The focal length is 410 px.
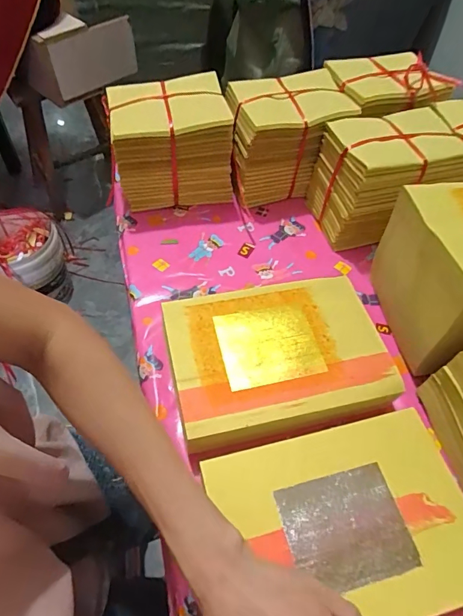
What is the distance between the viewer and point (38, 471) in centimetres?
28.6

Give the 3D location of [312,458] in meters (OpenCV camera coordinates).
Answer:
(0.078, 0.145, 0.392)

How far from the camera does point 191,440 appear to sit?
0.387 metres

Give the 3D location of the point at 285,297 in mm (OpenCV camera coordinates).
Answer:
(65, -13, 488)

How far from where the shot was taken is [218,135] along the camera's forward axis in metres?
0.542

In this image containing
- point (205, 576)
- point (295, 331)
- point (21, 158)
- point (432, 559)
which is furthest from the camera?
point (21, 158)

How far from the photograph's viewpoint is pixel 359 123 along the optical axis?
0.560 m

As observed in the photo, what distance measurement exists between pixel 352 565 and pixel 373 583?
19 mm

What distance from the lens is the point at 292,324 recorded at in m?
0.462

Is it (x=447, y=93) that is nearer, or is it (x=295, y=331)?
(x=295, y=331)

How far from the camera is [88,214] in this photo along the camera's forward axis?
5.675 ft

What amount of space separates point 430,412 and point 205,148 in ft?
1.421

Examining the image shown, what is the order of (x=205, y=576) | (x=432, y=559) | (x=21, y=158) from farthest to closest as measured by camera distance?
(x=21, y=158), (x=432, y=559), (x=205, y=576)

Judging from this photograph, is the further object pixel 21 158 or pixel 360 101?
pixel 21 158

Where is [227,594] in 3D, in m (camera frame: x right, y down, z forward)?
(-0.003, 0.199, 0.282)

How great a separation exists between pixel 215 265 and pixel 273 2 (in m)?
1.030

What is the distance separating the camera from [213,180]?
602mm

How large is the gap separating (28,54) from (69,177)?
570 millimetres

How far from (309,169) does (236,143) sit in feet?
0.380

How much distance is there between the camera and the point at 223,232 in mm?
606

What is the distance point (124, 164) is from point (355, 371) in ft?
1.342

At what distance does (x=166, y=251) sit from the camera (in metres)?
0.578
